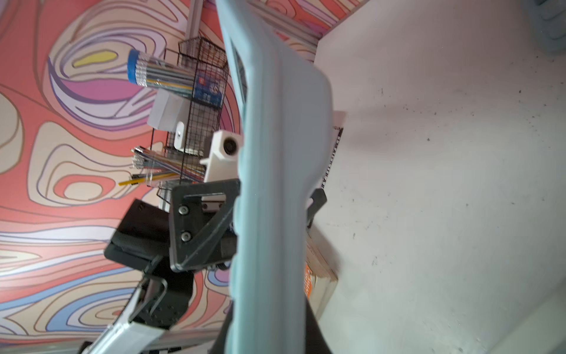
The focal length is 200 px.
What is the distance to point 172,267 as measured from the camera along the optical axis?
166 mm

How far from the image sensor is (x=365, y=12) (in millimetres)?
457

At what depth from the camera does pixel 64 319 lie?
1.846ft

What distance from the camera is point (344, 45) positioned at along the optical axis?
1.674 feet

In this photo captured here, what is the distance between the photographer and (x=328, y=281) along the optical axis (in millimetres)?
387

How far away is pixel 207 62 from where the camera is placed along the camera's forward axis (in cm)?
46.4

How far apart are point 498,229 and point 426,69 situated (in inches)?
8.98

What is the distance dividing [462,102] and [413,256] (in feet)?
0.660

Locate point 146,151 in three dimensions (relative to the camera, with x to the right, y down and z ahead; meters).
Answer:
(-0.304, -0.057, 0.473)

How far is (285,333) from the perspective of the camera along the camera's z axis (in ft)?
0.177

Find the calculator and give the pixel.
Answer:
(276, 183)

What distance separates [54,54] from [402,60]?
0.760m

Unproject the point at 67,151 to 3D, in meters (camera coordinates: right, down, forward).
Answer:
(-0.523, -0.061, 0.504)

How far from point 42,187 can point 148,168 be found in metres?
0.295

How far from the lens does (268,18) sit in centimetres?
60.2

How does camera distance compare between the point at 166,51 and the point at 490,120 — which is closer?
the point at 490,120

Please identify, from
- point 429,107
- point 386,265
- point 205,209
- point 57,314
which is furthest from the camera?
point 57,314

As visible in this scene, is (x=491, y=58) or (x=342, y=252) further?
(x=342, y=252)
